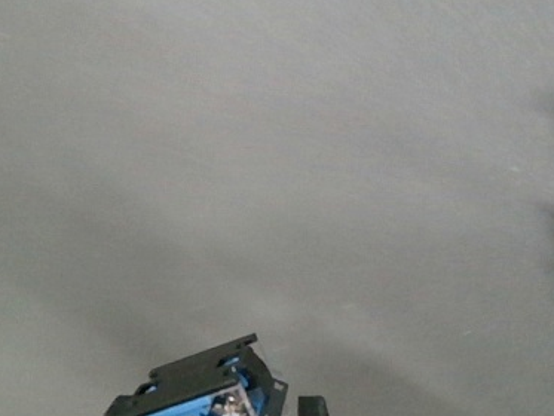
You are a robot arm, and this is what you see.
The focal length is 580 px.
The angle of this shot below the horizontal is 71°.
